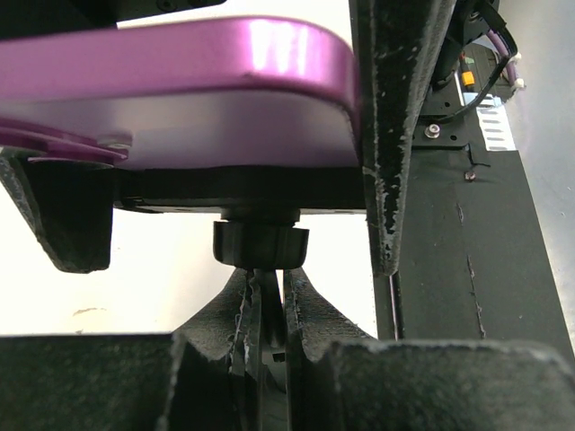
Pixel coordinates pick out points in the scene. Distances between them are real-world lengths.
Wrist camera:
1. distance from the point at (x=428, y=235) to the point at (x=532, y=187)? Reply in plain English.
Straight-line distance, the point at (x=428, y=235) to the point at (x=532, y=187): 11.4 centimetres.
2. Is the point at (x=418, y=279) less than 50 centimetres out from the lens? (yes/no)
Yes.
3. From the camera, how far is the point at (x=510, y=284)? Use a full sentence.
The camera sees the point at (x=510, y=284) at a depth of 31.8 centimetres.
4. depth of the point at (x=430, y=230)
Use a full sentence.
The distance between the camera and the point at (x=430, y=230) comes out to 33.7 centimetres.
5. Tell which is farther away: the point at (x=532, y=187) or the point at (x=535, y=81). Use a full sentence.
When the point at (x=532, y=187) and the point at (x=535, y=81) are compared by camera distance, the farther is the point at (x=535, y=81).
